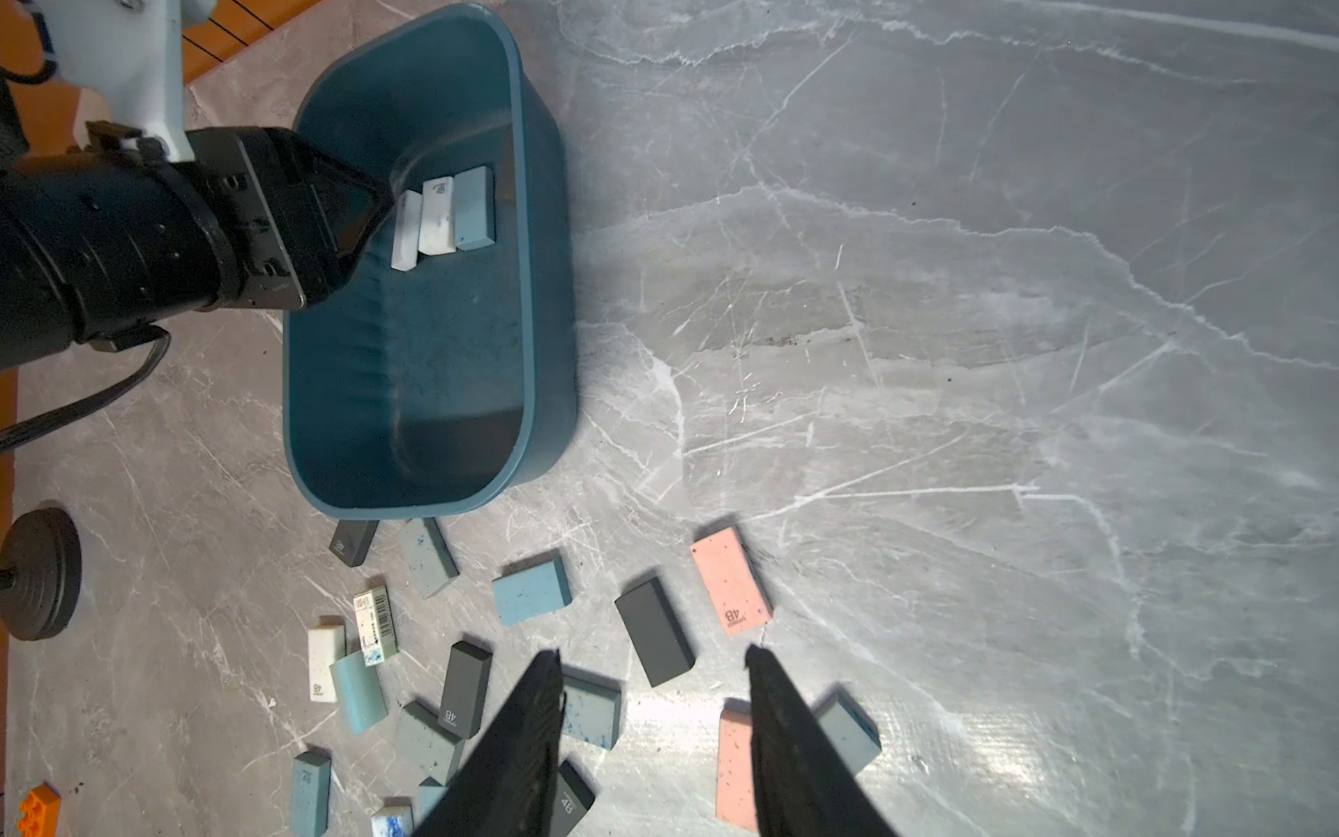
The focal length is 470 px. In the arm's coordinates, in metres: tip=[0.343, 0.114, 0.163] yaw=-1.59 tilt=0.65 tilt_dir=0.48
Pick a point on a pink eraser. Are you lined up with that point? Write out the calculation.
Pink eraser: pixel (718, 553)
Where the gripper would land if it went straight down: (760, 547)
Offset right in the image ≈ -0.019 m
Offset up in the image ≈ -0.002 m
Image right, in the arm's axes = (cos(yaw), sin(yaw)) = (cos(-1.59), sin(-1.59)) = (-0.019, -1.000)
Image up, in the arm's axes = (-sin(yaw), cos(yaw)) = (1.000, -0.019)
Move = offset right × image right + offset up × image up = -0.019 × (-0.019, -1.000) + (-0.002) × (1.000, -0.019) = (-0.002, 0.019) m
Target = tip + move = (0.343, 0.114) + (-0.002, 0.019) = (0.341, 0.133) m
Length of the move = √((-0.002)² + 0.019²) = 0.019 m
Lined up (within 0.02 m)? 0.019 < 0.02, so yes
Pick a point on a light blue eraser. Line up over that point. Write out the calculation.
Light blue eraser: pixel (532, 591)
Where the gripper would land if it went straight down: (760, 547)
Offset right in the image ≈ -0.126 m
Offset up in the image ≈ -0.029 m
Image right, in the arm's axes = (cos(yaw), sin(yaw)) = (cos(-1.59), sin(-1.59)) = (-0.019, -1.000)
Image up, in the arm's axes = (-sin(yaw), cos(yaw)) = (1.000, -0.019)
Move = offset right × image right + offset up × image up = -0.126 × (-0.019, -1.000) + (-0.029) × (1.000, -0.019) = (-0.027, 0.127) m
Target = tip + move = (0.343, 0.114) + (-0.027, 0.127) = (0.316, 0.241) m
Length of the move = √((-0.027)² + 0.127²) = 0.130 m
Lined up to begin with (within 0.02 m)? 0.130 ≥ 0.02, so no
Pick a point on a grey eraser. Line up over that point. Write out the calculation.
Grey eraser: pixel (471, 660)
Where the gripper would land if it went straight down: (760, 547)
Offset right in the image ≈ -0.167 m
Offset up in the image ≈ -0.071 m
Image right, in the arm's axes = (cos(yaw), sin(yaw)) = (cos(-1.59), sin(-1.59)) = (-0.019, -1.000)
Image up, in the arm's axes = (-sin(yaw), cos(yaw)) = (1.000, -0.019)
Move = offset right × image right + offset up × image up = -0.167 × (-0.019, -1.000) + (-0.071) × (1.000, -0.019) = (-0.068, 0.168) m
Target = tip + move = (0.343, 0.114) + (-0.068, 0.168) = (0.275, 0.282) m
Length of the move = √((-0.068)² + 0.168²) = 0.181 m
Lined up to begin with (within 0.02 m)? 0.181 ≥ 0.02, so no
